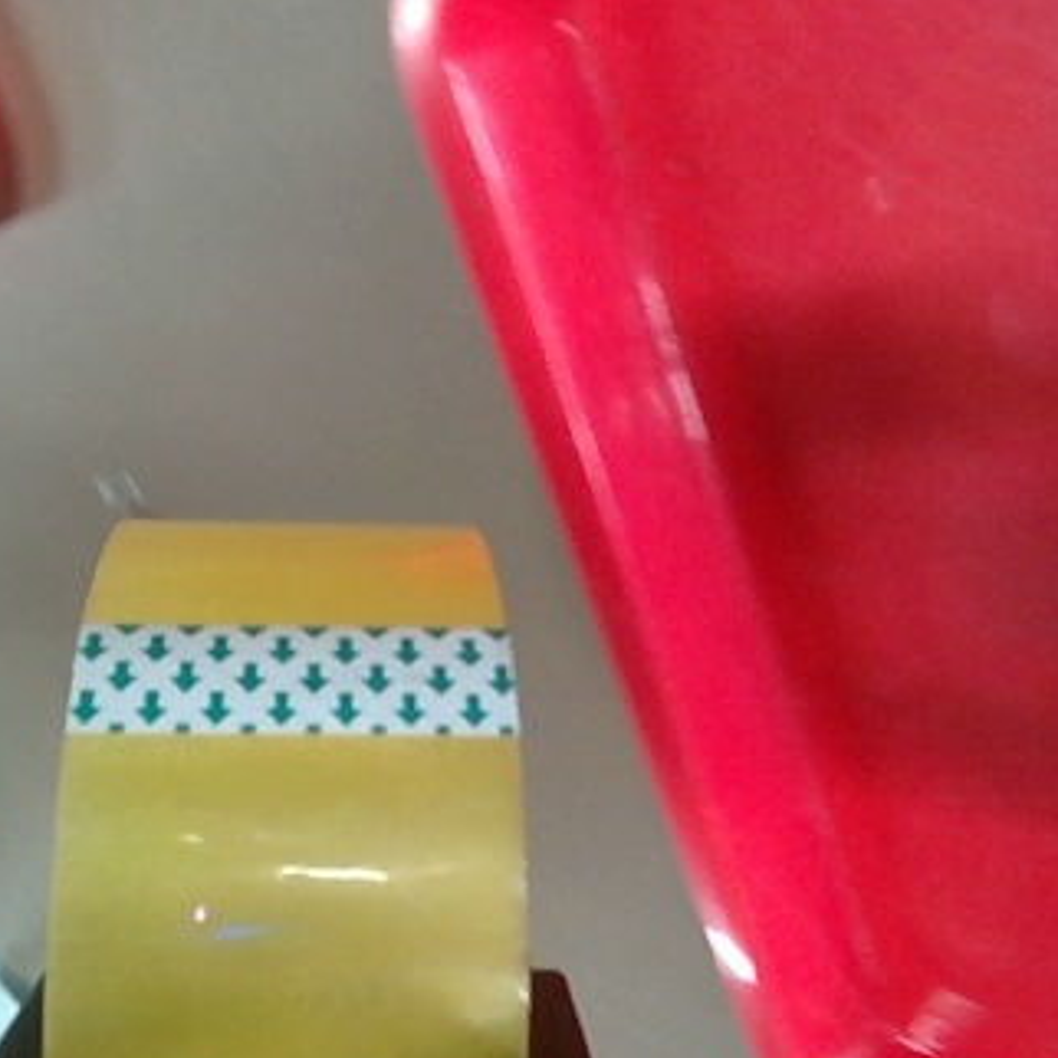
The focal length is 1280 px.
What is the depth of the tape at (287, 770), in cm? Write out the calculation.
True size ≈ 5.0 cm
Opposite edges: (50, 941), (527, 941)
Size in the image = 527 - 50 = 477 px
Distance = focal length * true size / size in the image = 1280 * 5.0 / 477 = 13.4 cm
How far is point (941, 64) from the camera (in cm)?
21.6
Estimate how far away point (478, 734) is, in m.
0.138
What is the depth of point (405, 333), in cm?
35.0
